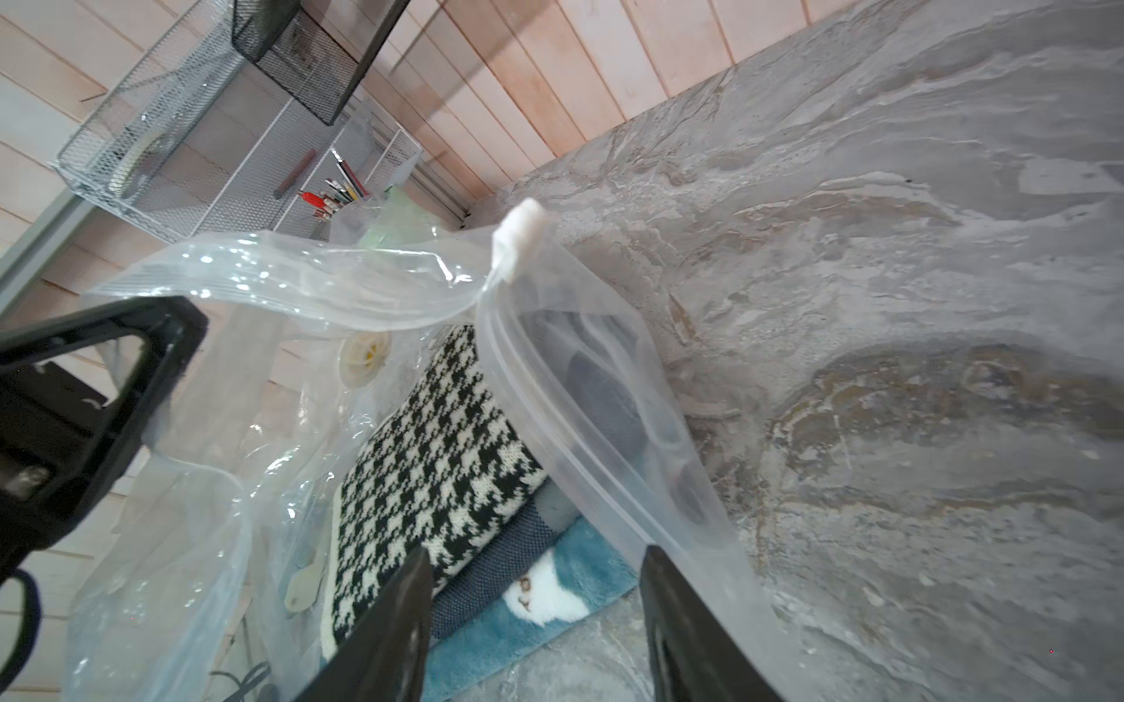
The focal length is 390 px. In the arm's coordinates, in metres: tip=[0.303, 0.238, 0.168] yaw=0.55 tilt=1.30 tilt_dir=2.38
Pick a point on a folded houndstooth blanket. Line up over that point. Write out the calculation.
Folded houndstooth blanket: at (438, 438)
Going straight down, the gripper lands at: (769, 645)
Error right in the image ~ -0.164 m
Error up in the image ~ 0.124 m
Image right, in the arm's axes = (cos(yaw), sin(yaw)) = (cos(0.55), sin(0.55)) = (0.853, 0.523)
Image up, in the arm's axes = (-sin(yaw), cos(yaw)) = (-0.523, 0.853)
Move = error right * image right + error up * image up = -0.164 * (0.853, 0.523) + 0.124 * (-0.523, 0.853) = (-0.205, 0.020) m
New position = tip + move = (0.303, 0.238) + (-0.205, 0.020) = (0.098, 0.258) m
Distance to move = sqrt((-0.205)**2 + 0.020**2) = 0.206 m
Lined up to begin with (within 0.02 m)? 0.206 >= 0.02, so no
